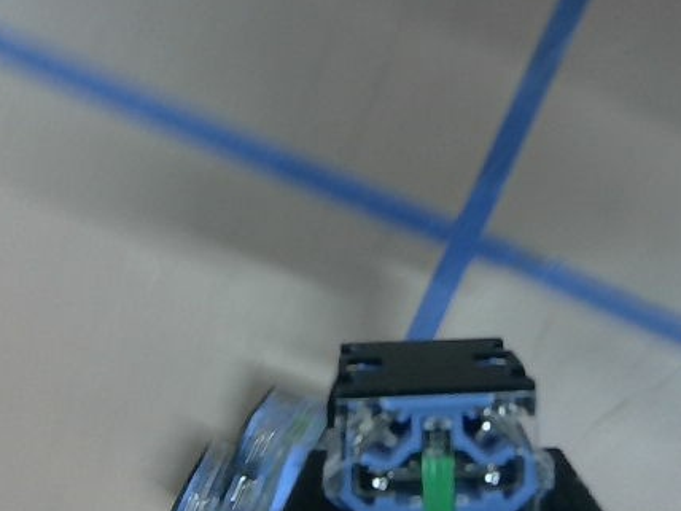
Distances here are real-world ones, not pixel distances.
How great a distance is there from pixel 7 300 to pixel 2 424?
1.90 inches

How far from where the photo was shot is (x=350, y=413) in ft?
0.41

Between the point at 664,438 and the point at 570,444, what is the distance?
0.03 m

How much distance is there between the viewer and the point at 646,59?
0.24 metres

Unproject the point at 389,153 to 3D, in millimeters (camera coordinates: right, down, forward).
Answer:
(17, -35, 255)

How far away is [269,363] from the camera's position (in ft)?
0.90

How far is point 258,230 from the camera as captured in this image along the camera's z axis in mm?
263

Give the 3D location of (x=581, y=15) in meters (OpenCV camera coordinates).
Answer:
(0.081, -0.080, 0.241)

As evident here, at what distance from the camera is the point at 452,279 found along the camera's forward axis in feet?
0.86

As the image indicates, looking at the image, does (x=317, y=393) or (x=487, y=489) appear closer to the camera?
(x=487, y=489)

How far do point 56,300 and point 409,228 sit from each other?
0.429 feet

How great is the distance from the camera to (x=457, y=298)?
0.863 feet

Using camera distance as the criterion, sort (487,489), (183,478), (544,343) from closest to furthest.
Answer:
(487,489)
(544,343)
(183,478)

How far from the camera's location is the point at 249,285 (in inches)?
10.53

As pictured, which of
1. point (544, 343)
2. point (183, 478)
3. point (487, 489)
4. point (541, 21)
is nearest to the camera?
point (487, 489)

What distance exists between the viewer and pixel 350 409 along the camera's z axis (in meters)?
0.12

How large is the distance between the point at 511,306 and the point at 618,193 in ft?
0.18

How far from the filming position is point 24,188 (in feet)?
0.87

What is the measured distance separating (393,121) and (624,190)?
0.08 m

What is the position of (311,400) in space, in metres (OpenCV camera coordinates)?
(-0.011, 0.053, 0.273)

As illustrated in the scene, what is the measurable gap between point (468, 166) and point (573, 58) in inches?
1.99

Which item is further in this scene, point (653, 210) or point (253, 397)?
point (253, 397)

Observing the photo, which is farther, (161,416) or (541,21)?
(161,416)
